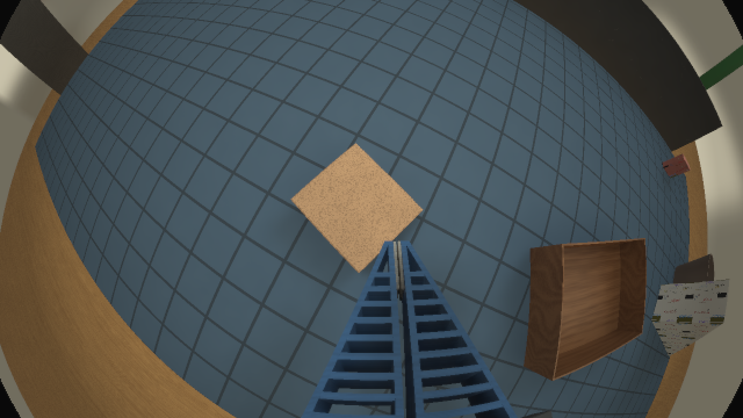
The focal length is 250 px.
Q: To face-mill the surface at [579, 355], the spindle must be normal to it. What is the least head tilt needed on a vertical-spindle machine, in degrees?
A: Around 90 degrees.
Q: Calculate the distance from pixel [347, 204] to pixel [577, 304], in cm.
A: Around 23.5 centimeters.
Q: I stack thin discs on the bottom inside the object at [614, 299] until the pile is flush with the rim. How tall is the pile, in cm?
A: Around 3.8 centimeters.
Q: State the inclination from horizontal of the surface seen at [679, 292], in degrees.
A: Around 90 degrees.
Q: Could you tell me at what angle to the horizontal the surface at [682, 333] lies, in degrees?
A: Around 90 degrees.
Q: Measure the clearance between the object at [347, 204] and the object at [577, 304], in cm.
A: Around 10.7 centimeters.
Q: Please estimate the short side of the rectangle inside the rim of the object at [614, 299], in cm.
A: Around 10.3 centimeters.
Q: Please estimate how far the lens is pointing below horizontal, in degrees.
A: Around 77 degrees.
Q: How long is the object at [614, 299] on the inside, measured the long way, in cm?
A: Around 15.5 centimeters.
